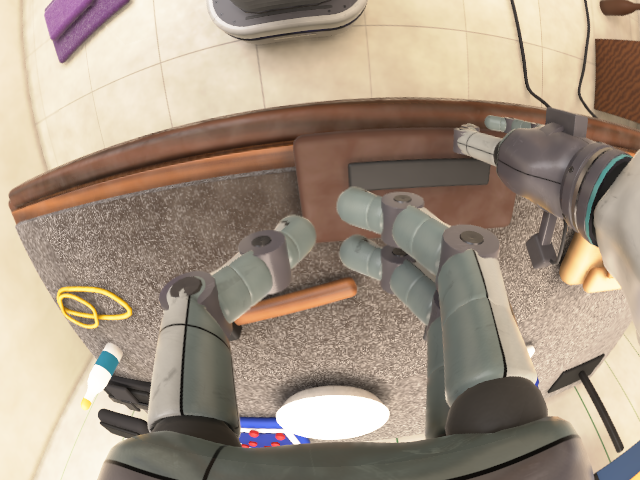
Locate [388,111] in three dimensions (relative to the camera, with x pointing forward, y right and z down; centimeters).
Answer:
(36.4, 9.4, -17.7)

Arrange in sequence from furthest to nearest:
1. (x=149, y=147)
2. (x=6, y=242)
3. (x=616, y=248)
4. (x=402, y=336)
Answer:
(x=6, y=242)
(x=402, y=336)
(x=149, y=147)
(x=616, y=248)

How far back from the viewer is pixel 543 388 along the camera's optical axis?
28.85 inches

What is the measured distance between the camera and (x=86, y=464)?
71.5 cm

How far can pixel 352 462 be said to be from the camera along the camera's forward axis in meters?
0.029

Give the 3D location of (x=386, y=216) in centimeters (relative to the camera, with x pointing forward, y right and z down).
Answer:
(10.1, 2.4, -0.8)

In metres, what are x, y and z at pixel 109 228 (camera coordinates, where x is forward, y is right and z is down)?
(0.411, -0.367, -0.020)

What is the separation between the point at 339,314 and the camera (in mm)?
497

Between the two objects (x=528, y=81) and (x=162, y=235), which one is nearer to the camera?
(x=162, y=235)

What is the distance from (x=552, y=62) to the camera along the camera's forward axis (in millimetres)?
809

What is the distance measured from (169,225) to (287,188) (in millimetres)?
199

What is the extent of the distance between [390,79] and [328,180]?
837 mm

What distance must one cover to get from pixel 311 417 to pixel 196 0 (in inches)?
57.47

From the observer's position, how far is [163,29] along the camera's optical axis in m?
0.801

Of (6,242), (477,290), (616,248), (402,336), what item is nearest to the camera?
(477,290)

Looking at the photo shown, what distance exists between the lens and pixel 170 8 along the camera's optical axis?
75.7 centimetres

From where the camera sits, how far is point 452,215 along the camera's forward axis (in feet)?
1.140

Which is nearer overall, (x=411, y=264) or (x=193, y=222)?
(x=411, y=264)

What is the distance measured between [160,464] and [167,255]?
471 mm

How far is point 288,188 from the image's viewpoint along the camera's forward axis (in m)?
0.380

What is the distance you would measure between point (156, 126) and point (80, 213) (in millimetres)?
786

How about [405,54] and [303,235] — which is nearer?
[303,235]

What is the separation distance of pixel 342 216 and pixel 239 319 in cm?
41.2
